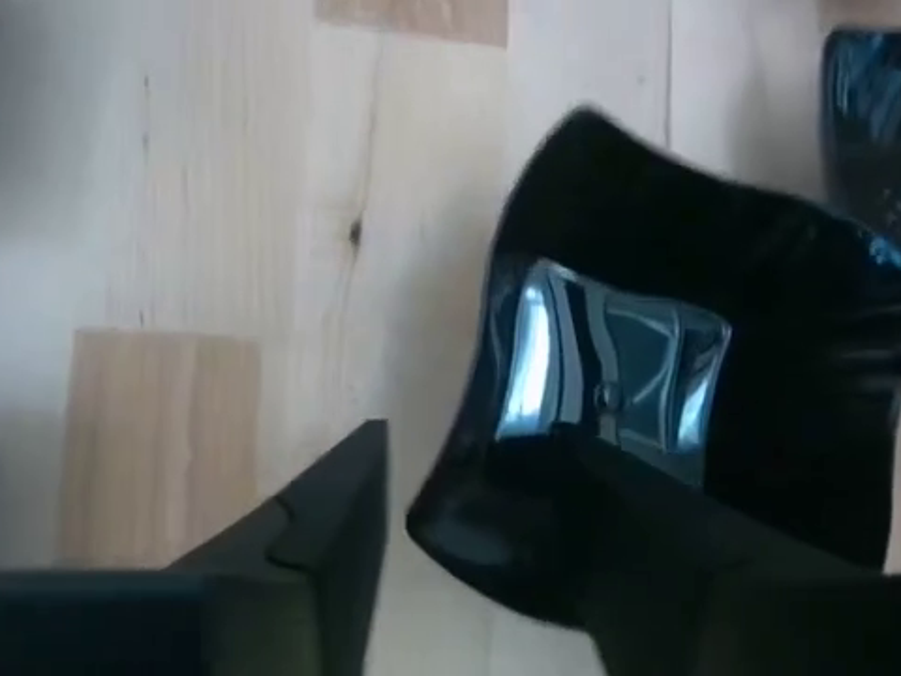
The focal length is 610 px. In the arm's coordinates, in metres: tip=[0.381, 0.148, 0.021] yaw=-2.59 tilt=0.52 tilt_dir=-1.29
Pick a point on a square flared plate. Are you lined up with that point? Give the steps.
Square flared plate: pixel (674, 357)
Where the gripper would land: (471, 443)
Offset right in the picture ≈ 0.040 m
Offset up in the picture ≈ 0.016 m
Picture right, in the arm's axes = (cos(yaw), sin(yaw)) = (cos(-2.59), sin(-2.59)) = (-0.852, -0.524)
Picture up, in the arm's axes = (-sin(yaw), cos(yaw)) = (0.524, -0.852)
Move = offset right × picture right + offset up × picture up = 0.040 × (-0.852, -0.524) + 0.016 × (0.524, -0.852) = (-0.026, -0.035) m
New position = tip + move = (0.381, 0.148) + (-0.026, -0.035) = (0.355, 0.113) m
Distance to move = √((-0.026)² + (-0.035)²) = 0.044 m
Lined up (within 0.02 m)? 0.044 ≥ 0.02, so no
